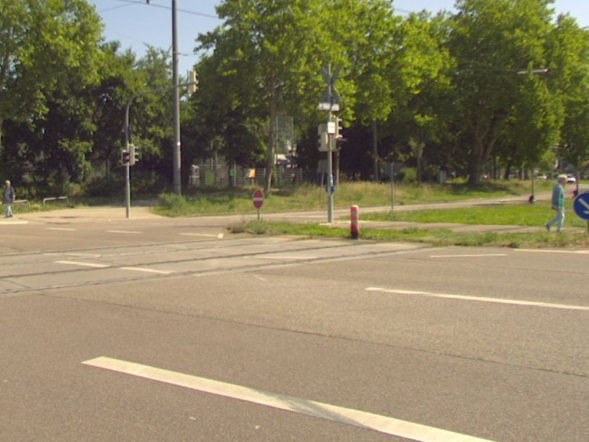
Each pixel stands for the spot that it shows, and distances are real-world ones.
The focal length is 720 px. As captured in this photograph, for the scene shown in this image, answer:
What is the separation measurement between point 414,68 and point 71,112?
2226cm

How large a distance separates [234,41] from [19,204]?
14.9 metres

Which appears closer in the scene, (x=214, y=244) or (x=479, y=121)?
(x=214, y=244)

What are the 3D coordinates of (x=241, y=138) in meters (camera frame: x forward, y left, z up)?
(52.67, 3.85, 5.77)

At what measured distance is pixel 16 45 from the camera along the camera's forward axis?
1440 inches

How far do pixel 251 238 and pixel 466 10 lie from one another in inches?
1970

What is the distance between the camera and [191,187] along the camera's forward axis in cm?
4782

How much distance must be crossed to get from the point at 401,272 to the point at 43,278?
215 inches

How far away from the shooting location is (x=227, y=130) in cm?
4987

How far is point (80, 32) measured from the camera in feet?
114

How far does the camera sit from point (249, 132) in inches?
1992

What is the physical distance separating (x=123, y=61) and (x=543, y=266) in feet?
119

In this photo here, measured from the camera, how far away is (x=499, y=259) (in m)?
13.8

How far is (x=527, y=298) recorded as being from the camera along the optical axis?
30.3 feet

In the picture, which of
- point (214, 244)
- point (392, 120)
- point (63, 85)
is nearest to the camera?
point (214, 244)

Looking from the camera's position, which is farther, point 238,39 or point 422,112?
point 422,112

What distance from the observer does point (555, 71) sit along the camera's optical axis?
183ft

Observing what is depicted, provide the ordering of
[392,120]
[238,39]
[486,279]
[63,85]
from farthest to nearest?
1. [392,120]
2. [238,39]
3. [63,85]
4. [486,279]

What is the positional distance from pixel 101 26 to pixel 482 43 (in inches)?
1372

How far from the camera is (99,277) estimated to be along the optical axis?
36.0 feet

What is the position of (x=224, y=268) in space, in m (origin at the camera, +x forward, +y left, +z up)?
(12.25, 1.19, -0.78)

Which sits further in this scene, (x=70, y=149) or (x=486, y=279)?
(x=70, y=149)

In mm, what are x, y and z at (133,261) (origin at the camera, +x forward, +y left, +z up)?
(12967, 2936, -744)
